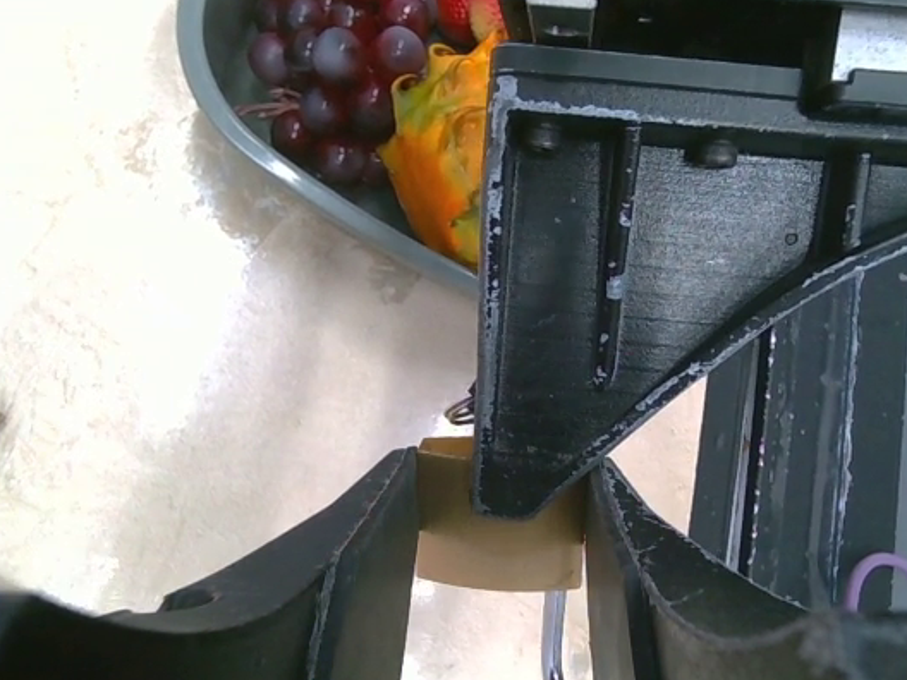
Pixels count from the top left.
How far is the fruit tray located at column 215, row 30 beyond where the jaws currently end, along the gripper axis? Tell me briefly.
Estimated 17.8 cm.
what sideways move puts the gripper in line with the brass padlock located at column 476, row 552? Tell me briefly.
Just about 0.6 cm left.
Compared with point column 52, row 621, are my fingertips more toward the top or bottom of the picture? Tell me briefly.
The fingertips are nearer the top of the picture than point column 52, row 621.
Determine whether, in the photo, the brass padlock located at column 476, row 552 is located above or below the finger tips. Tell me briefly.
In the photo, the brass padlock located at column 476, row 552 is below the finger tips.
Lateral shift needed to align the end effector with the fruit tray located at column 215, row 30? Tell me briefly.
Around 11.2 cm left.
